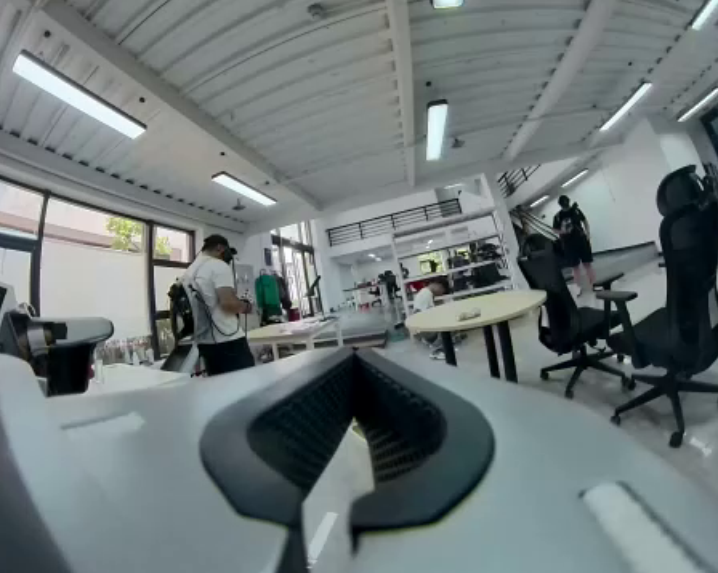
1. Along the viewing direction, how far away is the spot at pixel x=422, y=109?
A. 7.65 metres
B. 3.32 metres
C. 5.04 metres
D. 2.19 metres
D
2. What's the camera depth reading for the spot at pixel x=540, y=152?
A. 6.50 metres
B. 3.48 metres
B
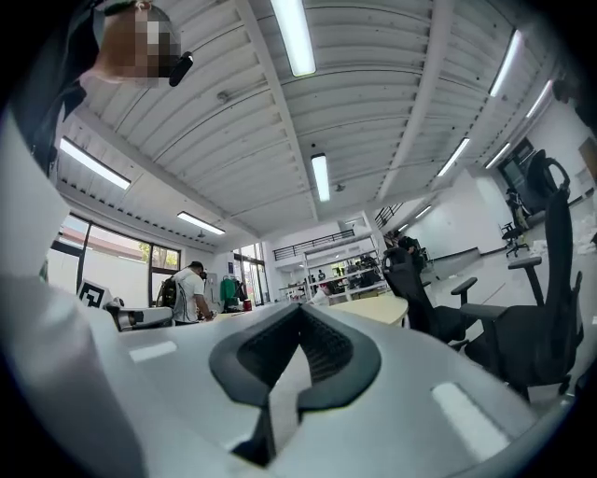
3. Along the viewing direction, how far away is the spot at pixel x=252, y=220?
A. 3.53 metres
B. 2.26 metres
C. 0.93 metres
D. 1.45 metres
A
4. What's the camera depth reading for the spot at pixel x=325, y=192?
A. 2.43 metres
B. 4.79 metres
A
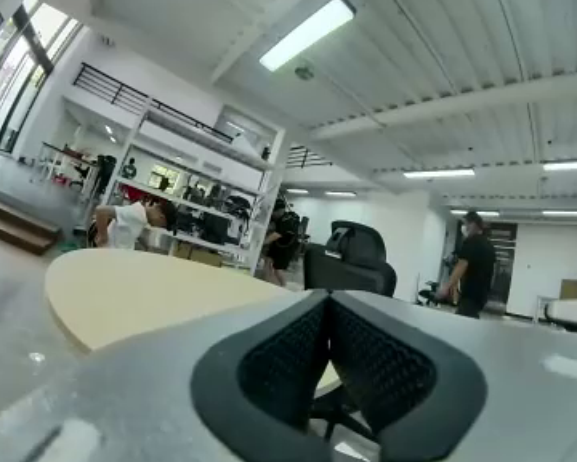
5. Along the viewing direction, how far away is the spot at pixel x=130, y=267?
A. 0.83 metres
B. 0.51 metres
A
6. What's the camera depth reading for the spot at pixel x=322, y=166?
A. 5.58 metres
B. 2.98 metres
A
